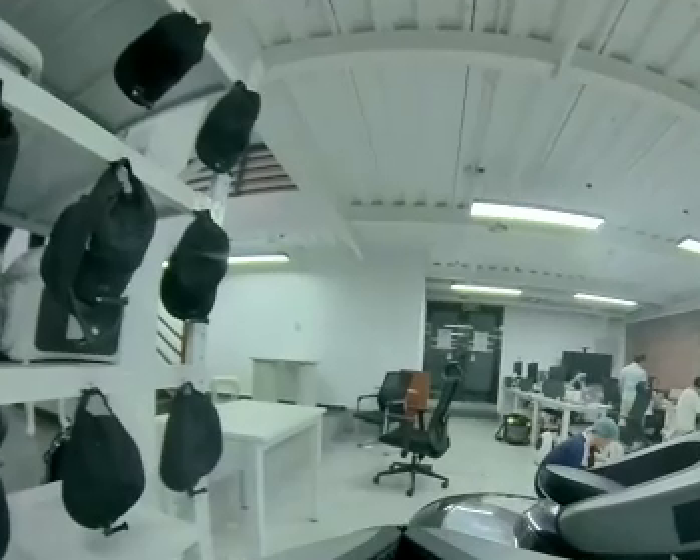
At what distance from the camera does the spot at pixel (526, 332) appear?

4.3m

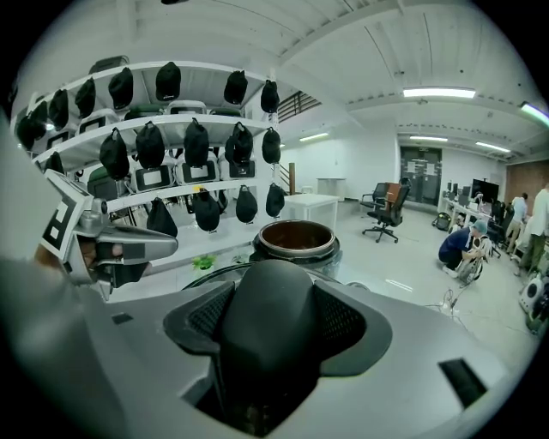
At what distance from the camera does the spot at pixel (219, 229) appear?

1.1m

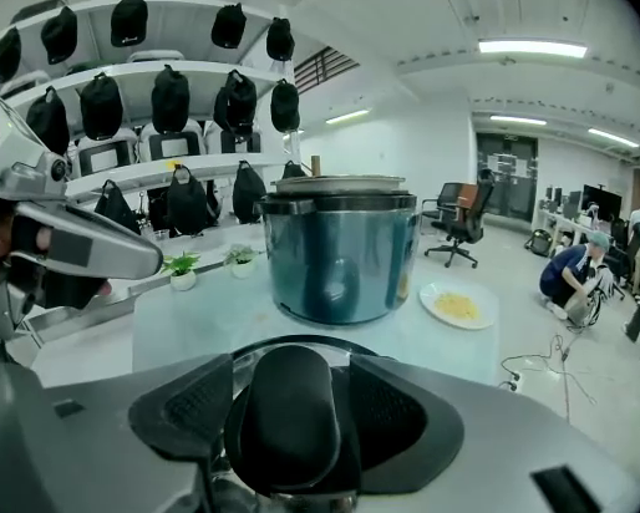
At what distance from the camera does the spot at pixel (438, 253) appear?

2.5m

